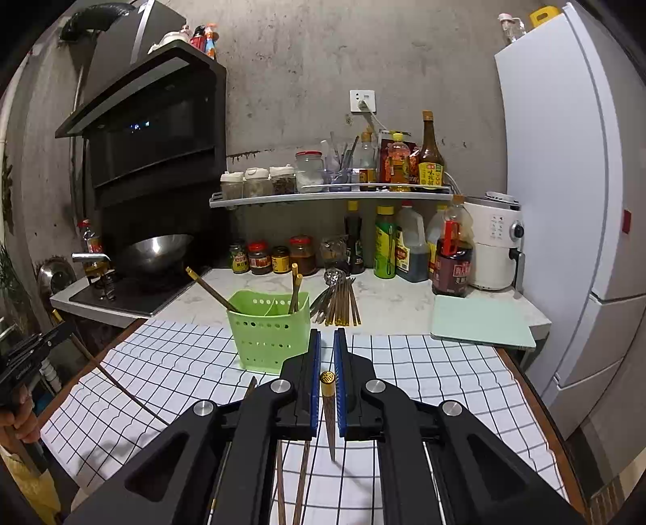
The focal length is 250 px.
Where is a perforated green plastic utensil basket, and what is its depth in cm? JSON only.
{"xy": [267, 336], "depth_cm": 39.9}
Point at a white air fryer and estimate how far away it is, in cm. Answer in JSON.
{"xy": [499, 230], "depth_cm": 59.3}
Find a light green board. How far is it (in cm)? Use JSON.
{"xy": [474, 320], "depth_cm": 53.0}
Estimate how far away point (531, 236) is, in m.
0.597
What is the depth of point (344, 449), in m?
0.275
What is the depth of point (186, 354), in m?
0.460
